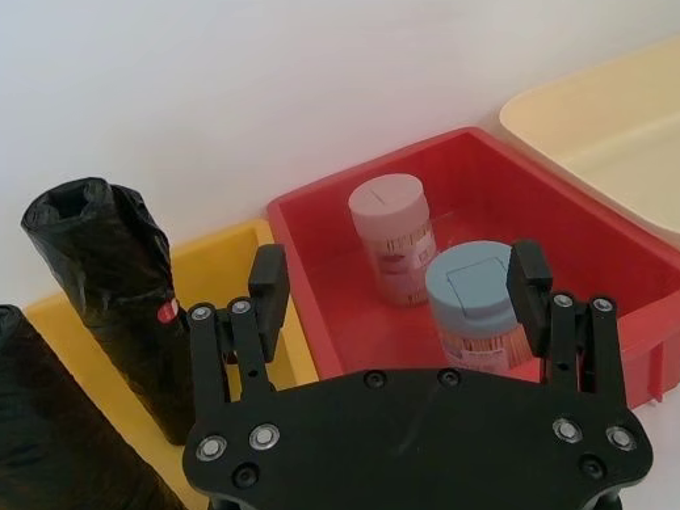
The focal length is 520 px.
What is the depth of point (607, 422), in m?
0.11
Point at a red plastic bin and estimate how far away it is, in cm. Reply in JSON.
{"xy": [487, 193], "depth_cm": 42.0}
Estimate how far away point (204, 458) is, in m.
0.10
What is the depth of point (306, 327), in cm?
27.1
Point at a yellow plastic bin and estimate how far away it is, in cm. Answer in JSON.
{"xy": [210, 266], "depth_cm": 37.6}
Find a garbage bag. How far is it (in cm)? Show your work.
Location: (100, 240)
Edge pixels: (91, 332), (171, 282)
Apparent size = √((171 − 91)² + (332 − 282)²) = 94 px
Actual size ≈ 4.5 cm
Depth = focal length × actual size / apparent size = 520 × 4.5 / 94 = 24.9 cm
